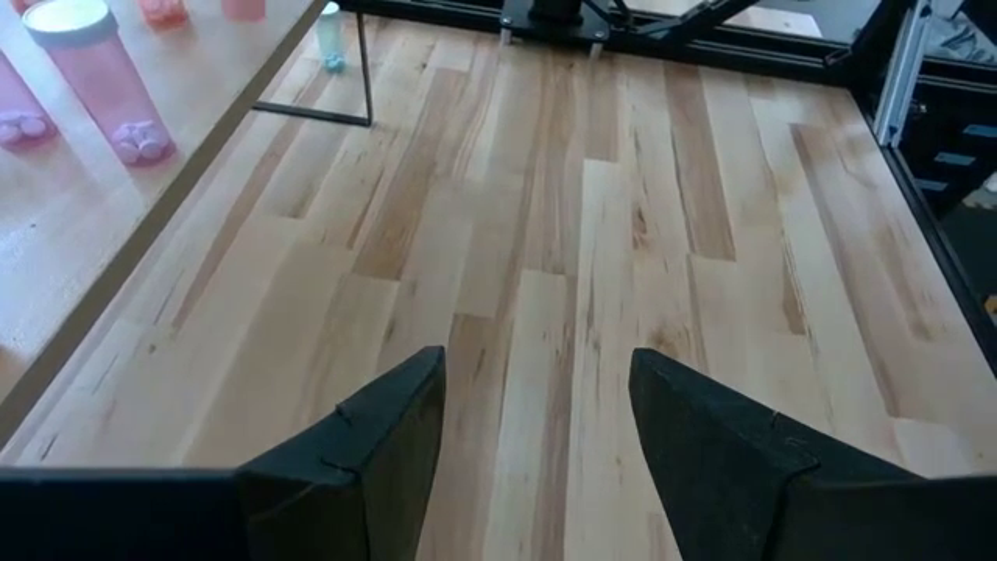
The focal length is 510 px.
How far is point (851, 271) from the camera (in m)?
0.425
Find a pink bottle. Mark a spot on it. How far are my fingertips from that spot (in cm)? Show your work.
Where the fingertips would meet: at (549, 373), depth ≈ 11.0 cm
Pink bottle: at (70, 25), depth ≈ 17.7 cm
Forward = object depth - fingertip depth = 17.7 - 11.0 = 6.7 cm
Right of the fingertips ≈ -16.3 cm
Down from the fingertips ≈ -11.1 cm
Straight-line distance = √(forward² + right² + down²) = √(6.7² + (-16.3)² + (-11.1)²) = 20.8 cm
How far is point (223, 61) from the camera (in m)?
0.272
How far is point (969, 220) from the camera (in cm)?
72.4
